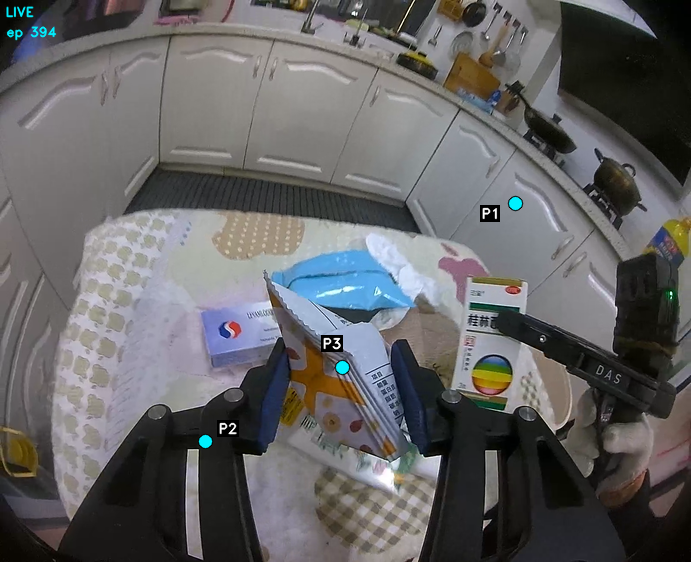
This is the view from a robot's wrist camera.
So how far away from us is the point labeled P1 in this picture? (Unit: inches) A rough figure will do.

About 31 in.

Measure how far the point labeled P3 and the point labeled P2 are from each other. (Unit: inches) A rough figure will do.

About 2 in.

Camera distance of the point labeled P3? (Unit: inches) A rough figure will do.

About 4 in.

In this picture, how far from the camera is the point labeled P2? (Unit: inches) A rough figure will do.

About 2 in.

